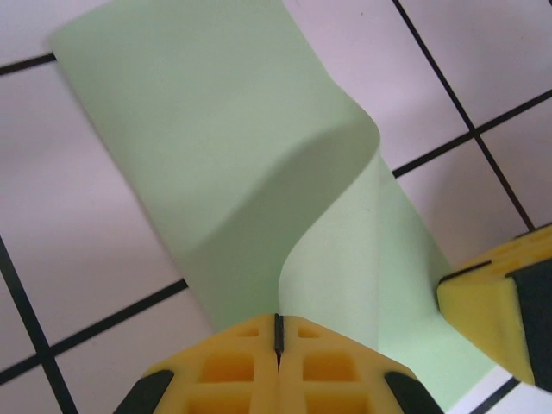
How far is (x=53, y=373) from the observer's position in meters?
0.109

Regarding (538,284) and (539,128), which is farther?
(539,128)

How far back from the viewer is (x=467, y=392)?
0.137 m

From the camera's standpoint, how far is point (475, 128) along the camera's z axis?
16.6 cm

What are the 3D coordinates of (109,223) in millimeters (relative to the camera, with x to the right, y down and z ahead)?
(-59, 5, 121)

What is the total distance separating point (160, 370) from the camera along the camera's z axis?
0.063m

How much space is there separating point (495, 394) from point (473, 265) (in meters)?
0.054

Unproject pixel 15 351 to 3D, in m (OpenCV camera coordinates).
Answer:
(-0.082, 0.045, 0.108)

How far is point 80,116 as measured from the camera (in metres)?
0.127

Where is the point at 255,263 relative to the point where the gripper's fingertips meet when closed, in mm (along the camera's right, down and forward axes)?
(-8, -14, 36)

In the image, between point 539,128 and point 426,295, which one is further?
point 539,128

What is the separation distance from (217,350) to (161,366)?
0.011 m

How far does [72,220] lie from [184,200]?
0.127 feet

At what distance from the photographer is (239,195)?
134mm

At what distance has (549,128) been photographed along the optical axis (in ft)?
0.578

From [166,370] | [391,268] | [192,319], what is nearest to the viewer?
[166,370]

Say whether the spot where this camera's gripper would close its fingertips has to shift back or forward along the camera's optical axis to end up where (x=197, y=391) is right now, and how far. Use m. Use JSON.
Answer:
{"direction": "back", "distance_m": 0.037}

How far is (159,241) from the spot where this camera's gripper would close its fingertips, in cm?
5.7

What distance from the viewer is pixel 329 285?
106 mm

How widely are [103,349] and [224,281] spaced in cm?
4.6

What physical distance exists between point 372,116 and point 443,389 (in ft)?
0.388

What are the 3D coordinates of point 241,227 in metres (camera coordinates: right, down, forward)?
(-0.013, 0.007, 0.131)

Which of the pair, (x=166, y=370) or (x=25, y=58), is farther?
(x=25, y=58)

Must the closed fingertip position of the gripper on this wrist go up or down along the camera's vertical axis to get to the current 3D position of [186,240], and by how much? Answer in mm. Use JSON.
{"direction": "up", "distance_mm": 23}

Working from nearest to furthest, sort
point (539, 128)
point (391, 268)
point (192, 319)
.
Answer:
point (192, 319), point (391, 268), point (539, 128)

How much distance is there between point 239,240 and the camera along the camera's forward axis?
130 millimetres
